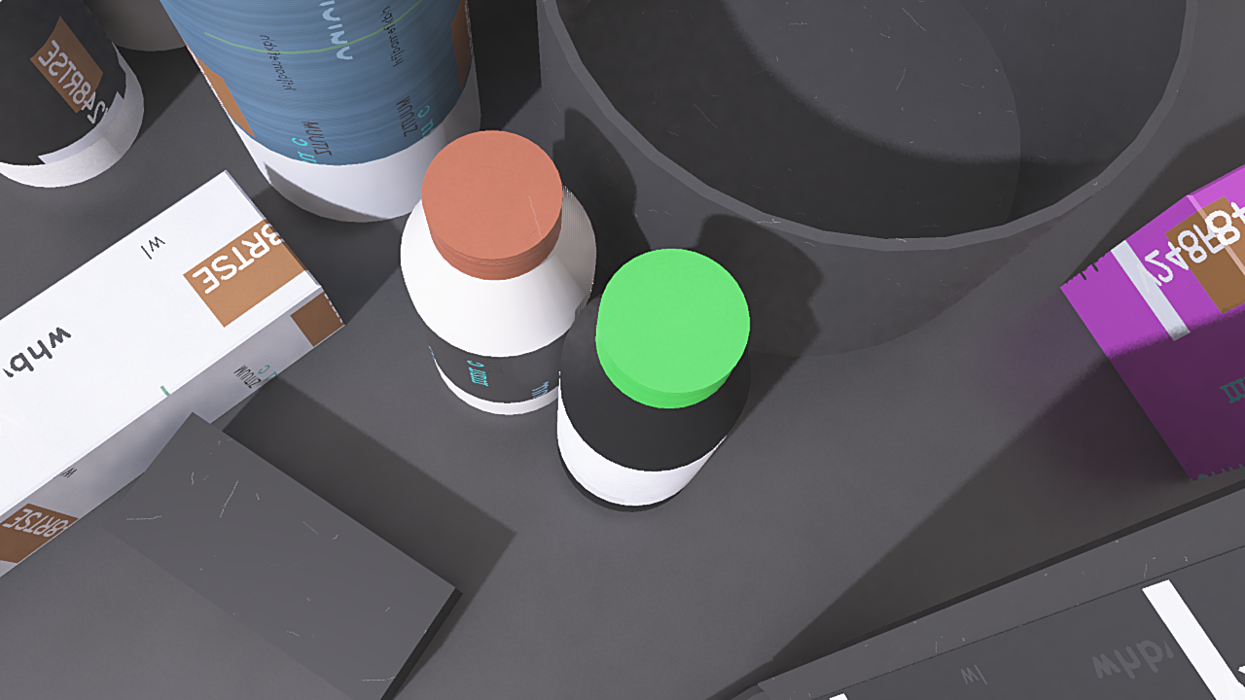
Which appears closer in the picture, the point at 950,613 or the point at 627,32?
the point at 950,613

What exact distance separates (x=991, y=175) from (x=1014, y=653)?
0.180 meters

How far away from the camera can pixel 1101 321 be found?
1.084ft

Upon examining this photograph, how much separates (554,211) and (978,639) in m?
0.132

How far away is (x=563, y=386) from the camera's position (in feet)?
0.776

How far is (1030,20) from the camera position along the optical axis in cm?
34.0

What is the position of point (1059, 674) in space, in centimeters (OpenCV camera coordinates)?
(9.1, 6.8, 21.7)

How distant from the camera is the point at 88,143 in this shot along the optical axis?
316 mm

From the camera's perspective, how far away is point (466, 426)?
1.036 ft

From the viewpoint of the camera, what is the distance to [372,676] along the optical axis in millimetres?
269

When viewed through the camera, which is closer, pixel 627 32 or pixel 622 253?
pixel 622 253

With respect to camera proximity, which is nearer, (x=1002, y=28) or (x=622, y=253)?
(x=622, y=253)

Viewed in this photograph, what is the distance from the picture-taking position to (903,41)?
361 millimetres

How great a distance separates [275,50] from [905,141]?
20.7 cm

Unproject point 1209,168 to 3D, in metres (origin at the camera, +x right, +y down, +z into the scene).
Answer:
(0.203, -0.063, 0.359)

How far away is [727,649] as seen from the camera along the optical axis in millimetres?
302

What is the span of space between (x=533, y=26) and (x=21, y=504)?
0.704 ft
